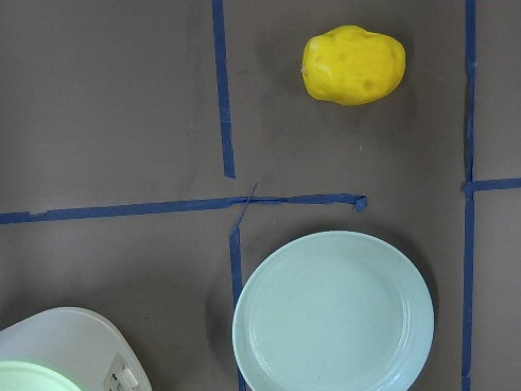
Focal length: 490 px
- If you stuck a marker halfway between the small white button near x=125, y=378 and the potato, which side of the marker would the small white button near x=125, y=378 be on, right or left?
- Left.
- If I poke the left side of the potato, as seen in the image, does it move closer to the small white button near x=125, y=378?
- No.
